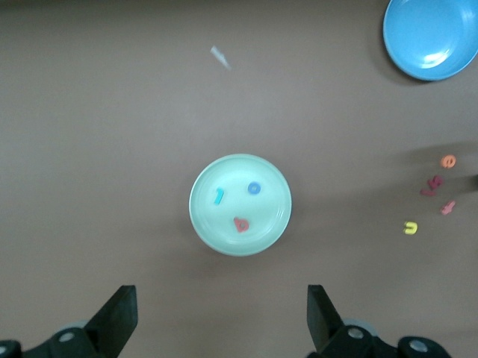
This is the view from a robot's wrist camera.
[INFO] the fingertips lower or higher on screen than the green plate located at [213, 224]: Lower.
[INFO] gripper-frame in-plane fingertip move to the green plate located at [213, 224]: 0.045 metres to the left; 0.057 metres down.
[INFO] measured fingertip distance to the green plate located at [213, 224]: 0.413 metres.
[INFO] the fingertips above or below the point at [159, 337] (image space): Above.
